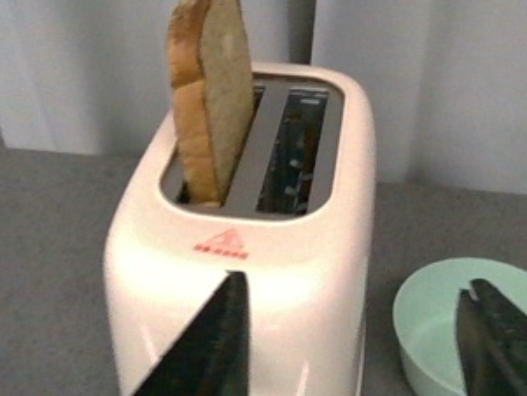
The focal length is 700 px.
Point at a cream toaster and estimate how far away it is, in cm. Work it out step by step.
Pixel: (293, 226)
Endpoints: (105, 267), (365, 286)
Size in pixels = sqrt((365 - 105)^2 + (286 - 267)^2) = 261 px
Physical size ≈ 12.1 cm
Depth = focal length * physical size / size in pixels = 700 * 12.1 / 261 = 32.5 cm
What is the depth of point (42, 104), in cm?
64.3
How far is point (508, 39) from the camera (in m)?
0.559
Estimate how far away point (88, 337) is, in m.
0.481
